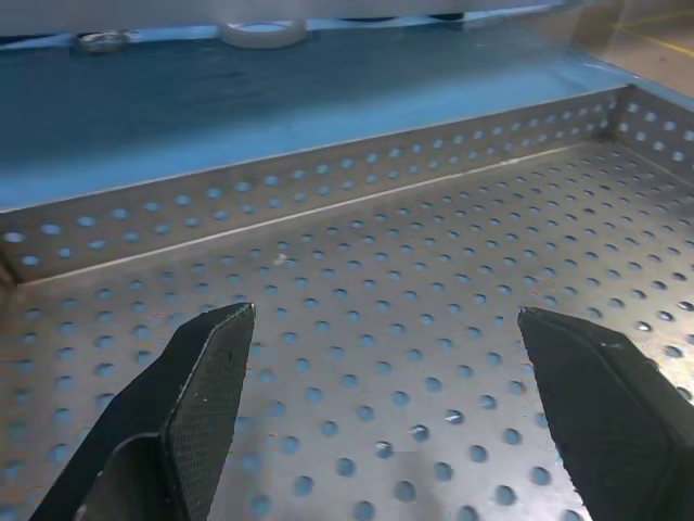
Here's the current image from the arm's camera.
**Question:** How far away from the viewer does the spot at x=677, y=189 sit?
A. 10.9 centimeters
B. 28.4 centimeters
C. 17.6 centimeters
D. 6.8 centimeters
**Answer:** B. 28.4 centimeters

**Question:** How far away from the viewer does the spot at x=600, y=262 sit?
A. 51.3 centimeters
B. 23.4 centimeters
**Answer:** B. 23.4 centimeters

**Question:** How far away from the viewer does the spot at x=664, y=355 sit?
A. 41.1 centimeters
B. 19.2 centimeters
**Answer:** B. 19.2 centimeters

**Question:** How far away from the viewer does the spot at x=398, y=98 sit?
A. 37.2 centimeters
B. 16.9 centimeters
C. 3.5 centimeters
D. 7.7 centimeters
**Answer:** A. 37.2 centimeters

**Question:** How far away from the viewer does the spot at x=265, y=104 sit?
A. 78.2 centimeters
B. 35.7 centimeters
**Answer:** B. 35.7 centimeters

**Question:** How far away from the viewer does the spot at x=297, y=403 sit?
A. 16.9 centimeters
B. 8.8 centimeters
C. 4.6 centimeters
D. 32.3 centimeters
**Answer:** A. 16.9 centimeters

